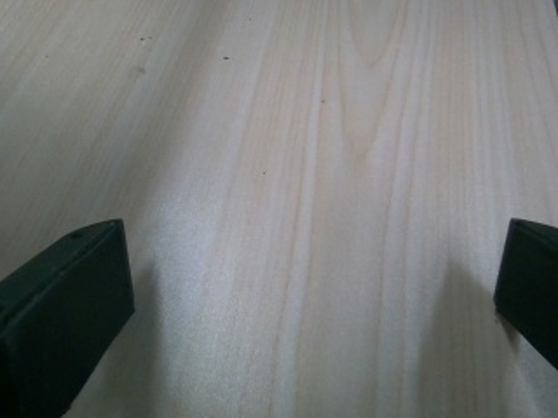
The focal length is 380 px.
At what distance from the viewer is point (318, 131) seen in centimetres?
12.3

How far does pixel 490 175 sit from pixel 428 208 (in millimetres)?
25

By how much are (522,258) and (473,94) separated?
77 mm

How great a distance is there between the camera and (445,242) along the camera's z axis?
0.106m

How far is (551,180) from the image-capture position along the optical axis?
116mm

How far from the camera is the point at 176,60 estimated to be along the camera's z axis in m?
0.136

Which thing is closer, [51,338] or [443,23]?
[51,338]

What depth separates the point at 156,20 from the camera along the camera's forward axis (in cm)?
14.6

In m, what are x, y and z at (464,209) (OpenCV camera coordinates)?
(0.054, 0.000, 0.111)

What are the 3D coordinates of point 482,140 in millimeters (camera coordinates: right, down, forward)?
(66, -22, 123)

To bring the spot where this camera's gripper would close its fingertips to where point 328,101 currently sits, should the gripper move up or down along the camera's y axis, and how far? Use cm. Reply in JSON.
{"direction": "up", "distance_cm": 4.4}

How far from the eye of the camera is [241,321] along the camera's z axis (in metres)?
0.095

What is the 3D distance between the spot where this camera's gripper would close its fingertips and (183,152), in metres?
0.046

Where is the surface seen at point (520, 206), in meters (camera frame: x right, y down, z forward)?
(0.072, -0.001, 0.112)

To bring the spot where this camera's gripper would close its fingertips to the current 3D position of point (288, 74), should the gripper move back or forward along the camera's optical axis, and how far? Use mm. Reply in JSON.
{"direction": "forward", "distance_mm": 20}

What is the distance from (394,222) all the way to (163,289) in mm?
67

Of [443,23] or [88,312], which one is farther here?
[443,23]

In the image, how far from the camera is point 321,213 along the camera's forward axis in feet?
0.360

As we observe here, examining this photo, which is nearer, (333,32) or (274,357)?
(274,357)

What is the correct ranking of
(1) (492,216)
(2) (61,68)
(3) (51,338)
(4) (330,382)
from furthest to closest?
1. (2) (61,68)
2. (1) (492,216)
3. (4) (330,382)
4. (3) (51,338)

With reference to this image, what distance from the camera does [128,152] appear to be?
0.386 ft

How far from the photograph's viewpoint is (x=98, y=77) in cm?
13.2

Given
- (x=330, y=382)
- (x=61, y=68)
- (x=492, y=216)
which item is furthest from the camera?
(x=61, y=68)

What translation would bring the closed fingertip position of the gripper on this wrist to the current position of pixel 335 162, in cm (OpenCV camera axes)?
(0.9, -2.2, 0.4)

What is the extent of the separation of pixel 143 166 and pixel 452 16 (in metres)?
0.132

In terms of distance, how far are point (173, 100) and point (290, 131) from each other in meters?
0.041

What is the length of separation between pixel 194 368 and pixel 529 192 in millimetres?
108
